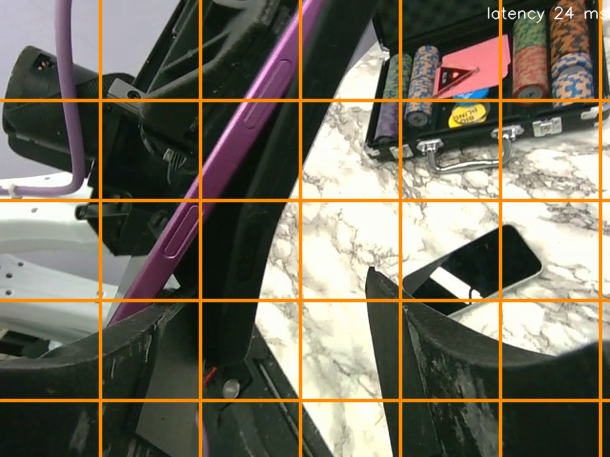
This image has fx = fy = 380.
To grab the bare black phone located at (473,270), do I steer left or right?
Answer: right
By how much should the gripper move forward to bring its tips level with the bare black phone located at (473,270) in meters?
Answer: roughly 0.155 m
